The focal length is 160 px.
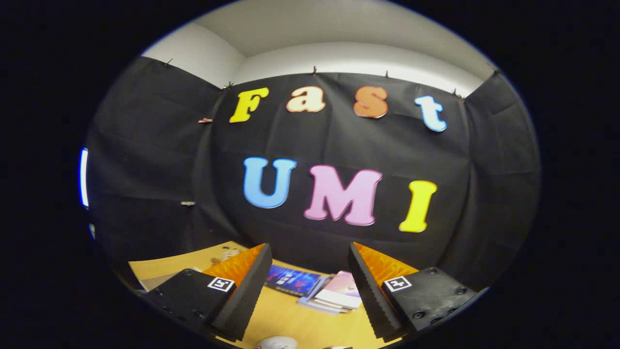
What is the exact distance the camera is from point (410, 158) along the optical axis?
0.689m

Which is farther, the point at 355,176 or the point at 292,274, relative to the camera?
the point at 355,176

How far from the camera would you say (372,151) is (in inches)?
29.25

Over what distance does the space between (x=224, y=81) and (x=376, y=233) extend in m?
1.911

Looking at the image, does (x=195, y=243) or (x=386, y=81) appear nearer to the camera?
(x=386, y=81)

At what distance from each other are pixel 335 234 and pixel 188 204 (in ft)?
3.557

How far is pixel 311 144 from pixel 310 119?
0.580 feet

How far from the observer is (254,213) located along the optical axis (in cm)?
88.8

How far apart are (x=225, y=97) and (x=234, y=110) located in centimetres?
29.9

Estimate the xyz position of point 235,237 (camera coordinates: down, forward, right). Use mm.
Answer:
(452, 947, -555)

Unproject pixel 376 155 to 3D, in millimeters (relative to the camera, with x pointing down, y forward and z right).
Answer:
(-145, 737, 307)

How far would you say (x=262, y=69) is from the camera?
42.15 inches

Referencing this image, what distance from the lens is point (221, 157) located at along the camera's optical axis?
1.000m

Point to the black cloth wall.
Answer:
[155, 169]

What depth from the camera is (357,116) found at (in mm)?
780

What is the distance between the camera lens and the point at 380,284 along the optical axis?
6.8 cm

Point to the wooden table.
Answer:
[290,320]

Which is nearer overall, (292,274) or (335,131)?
(292,274)

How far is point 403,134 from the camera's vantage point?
27.89 inches
